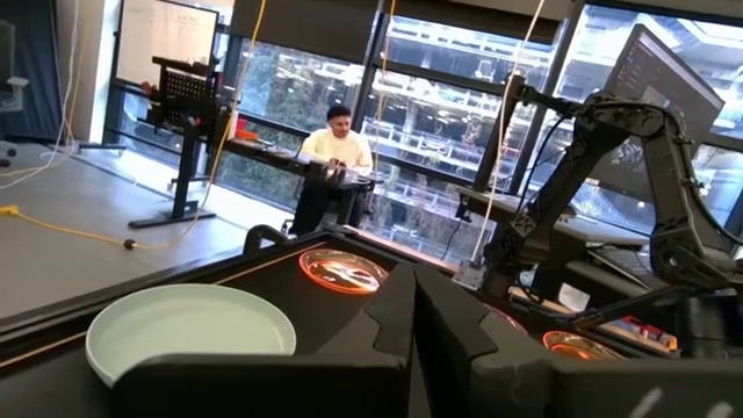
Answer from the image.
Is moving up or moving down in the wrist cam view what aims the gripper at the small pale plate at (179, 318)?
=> down
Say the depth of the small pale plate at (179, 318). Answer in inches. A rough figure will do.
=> 16 in
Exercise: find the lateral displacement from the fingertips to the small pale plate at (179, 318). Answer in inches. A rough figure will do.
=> left 9 in
